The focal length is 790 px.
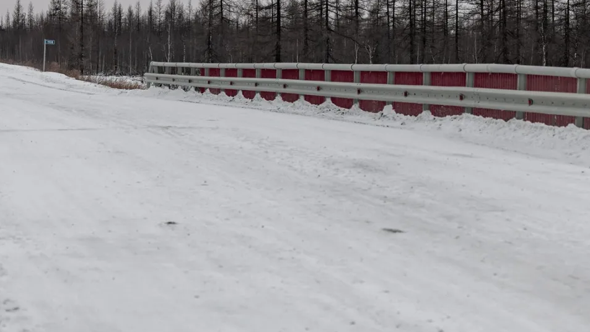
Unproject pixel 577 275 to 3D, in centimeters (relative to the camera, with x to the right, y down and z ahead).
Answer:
(187, 73, 543)

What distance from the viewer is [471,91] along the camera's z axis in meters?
13.5

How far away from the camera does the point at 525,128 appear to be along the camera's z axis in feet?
39.3

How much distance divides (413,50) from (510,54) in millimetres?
22675

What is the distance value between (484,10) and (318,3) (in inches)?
470

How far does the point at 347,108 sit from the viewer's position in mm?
16906

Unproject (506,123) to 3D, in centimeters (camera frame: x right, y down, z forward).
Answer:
(328, -67, 1260)

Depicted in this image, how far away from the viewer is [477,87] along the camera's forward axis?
1375cm

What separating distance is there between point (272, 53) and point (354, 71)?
123 ft

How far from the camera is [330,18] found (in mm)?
62480

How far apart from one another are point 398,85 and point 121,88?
16573 millimetres

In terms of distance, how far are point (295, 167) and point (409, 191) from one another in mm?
1705

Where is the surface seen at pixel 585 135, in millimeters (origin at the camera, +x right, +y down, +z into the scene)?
(3909, -416, 10982)

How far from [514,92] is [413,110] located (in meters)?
2.76

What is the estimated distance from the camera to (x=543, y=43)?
5751 cm

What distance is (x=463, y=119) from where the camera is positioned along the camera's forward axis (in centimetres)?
1341

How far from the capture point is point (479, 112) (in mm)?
13606

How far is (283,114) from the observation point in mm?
16313
